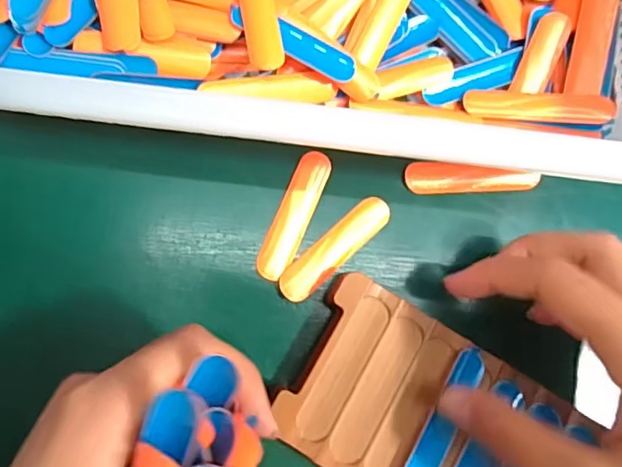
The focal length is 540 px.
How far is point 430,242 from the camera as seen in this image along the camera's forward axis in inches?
10.56

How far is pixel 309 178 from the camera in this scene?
256 millimetres

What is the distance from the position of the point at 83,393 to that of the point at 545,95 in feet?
0.777

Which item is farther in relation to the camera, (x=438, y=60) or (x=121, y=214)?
(x=121, y=214)

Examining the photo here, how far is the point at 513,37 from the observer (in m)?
0.271

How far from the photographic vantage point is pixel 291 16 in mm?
240

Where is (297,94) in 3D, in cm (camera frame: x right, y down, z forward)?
(-0.7, -6.7, 25.2)

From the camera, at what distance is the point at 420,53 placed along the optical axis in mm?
265

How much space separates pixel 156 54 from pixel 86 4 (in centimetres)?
4.4

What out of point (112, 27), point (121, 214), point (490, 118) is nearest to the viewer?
point (112, 27)

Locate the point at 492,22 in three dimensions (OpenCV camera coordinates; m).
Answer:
(0.090, -0.106, 0.271)

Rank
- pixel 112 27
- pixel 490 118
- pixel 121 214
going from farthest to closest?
1. pixel 121 214
2. pixel 490 118
3. pixel 112 27

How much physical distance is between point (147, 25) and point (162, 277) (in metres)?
0.168

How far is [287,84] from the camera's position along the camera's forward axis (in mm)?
250

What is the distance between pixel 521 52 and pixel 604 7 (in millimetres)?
40

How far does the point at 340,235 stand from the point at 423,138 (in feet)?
0.201

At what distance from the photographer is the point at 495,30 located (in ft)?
0.889

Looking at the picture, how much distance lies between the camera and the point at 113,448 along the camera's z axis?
0.159 metres

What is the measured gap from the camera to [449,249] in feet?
0.893

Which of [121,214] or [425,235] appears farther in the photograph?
[121,214]

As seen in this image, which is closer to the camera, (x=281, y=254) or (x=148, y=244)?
(x=281, y=254)

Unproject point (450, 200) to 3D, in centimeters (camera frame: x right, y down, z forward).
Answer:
(6.6, -1.8, 27.2)
